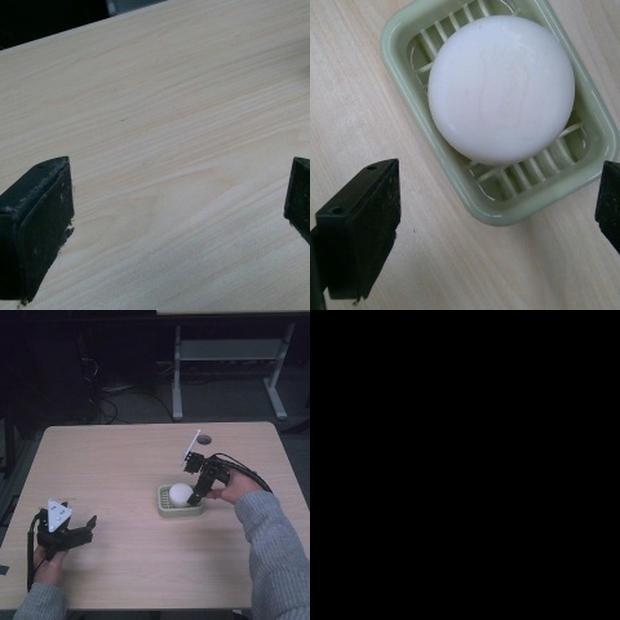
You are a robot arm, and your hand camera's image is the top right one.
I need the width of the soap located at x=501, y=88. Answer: I'd put it at 6.3 centimeters.
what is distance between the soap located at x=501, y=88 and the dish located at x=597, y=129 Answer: Looks like 6.2 centimeters.
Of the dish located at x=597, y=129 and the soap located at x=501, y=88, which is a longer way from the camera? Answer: The dish, it's more distant.
